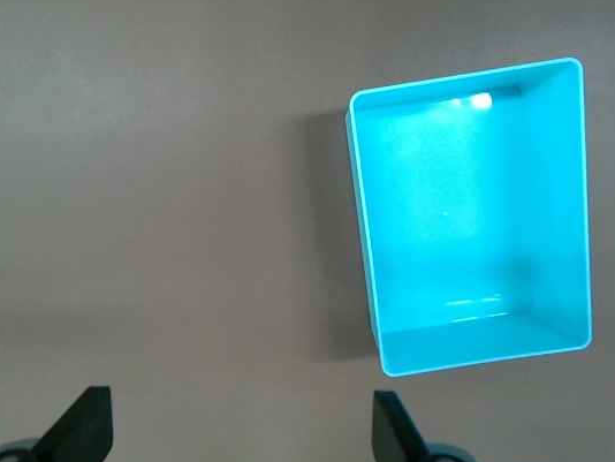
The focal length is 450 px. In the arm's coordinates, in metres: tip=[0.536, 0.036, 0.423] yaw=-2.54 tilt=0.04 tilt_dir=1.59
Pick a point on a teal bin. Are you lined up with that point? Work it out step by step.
Teal bin: at (363, 221)
Spot straight below the gripper: (271, 232)
Error right in the image ≈ 0.108 m
Error up in the image ≈ 0.022 m
Image right, in the arm's axes = (cos(yaw), sin(yaw)) = (cos(-2.54), sin(-2.54)) = (-0.824, -0.566)
Image up, in the arm's axes = (-sin(yaw), cos(yaw)) = (0.566, -0.824)
Move = error right × image right + error up × image up = 0.108 × (-0.824, -0.566) + 0.022 × (0.566, -0.824) = (-0.077, -0.079) m
Target = tip + move = (0.536, 0.036) + (-0.077, -0.079) = (0.459, -0.043) m
Distance to move = √((-0.077)² + (-0.079)²) = 0.110 m
Lined up (within 0.02 m)? 0.110 ≥ 0.02, so no
